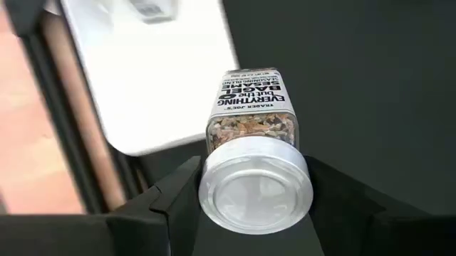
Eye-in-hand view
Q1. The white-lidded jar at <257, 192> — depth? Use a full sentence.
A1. Measured from the camera, the white-lidded jar at <257, 192> is 8.9cm away.

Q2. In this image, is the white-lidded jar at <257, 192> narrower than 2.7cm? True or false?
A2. False.

